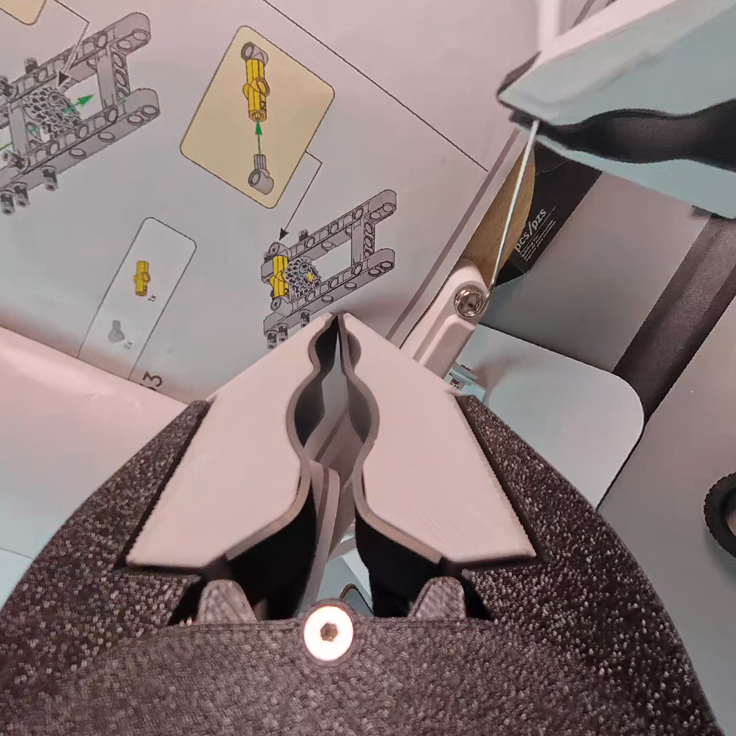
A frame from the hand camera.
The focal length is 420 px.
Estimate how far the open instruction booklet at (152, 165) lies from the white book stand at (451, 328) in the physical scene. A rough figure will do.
11 centimeters.

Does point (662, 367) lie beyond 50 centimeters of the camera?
No.

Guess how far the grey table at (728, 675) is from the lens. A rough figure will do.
20 centimeters.

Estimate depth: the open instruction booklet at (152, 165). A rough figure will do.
12 centimeters.

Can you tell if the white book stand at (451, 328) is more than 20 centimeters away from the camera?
No.

